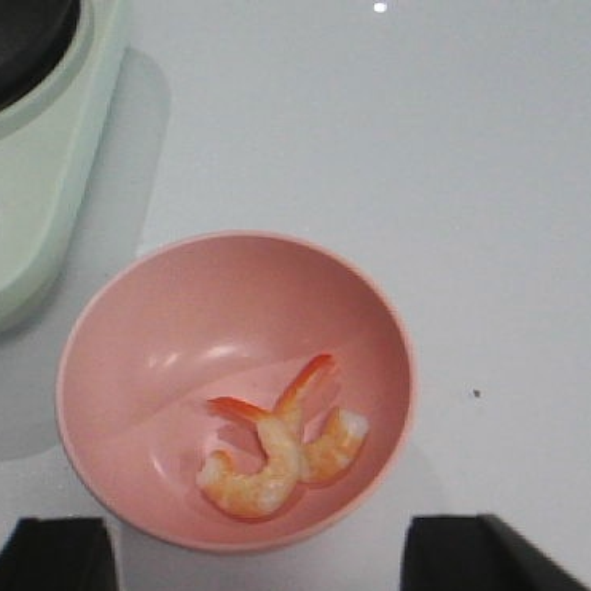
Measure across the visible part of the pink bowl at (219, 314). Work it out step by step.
Physical span ≈ 13.2 cm
Edges: (56, 391), (413, 391)
Apparent span = 413 - 56 = 357 px
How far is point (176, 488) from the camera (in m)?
0.324
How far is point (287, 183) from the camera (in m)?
0.416
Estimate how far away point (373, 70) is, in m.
0.455
